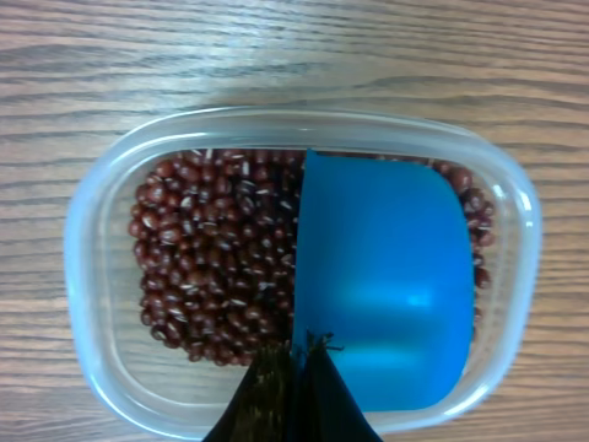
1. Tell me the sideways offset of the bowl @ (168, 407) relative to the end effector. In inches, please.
left: 2.0 inches
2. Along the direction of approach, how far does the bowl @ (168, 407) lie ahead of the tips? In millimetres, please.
32 millimetres
